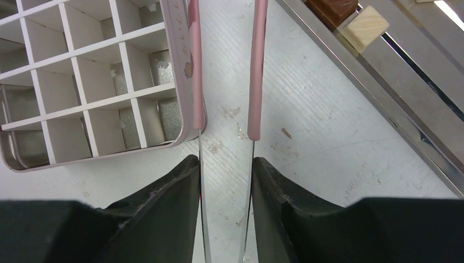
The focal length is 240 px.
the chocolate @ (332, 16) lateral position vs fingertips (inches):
3.5 right
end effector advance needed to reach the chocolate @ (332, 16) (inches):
4.6
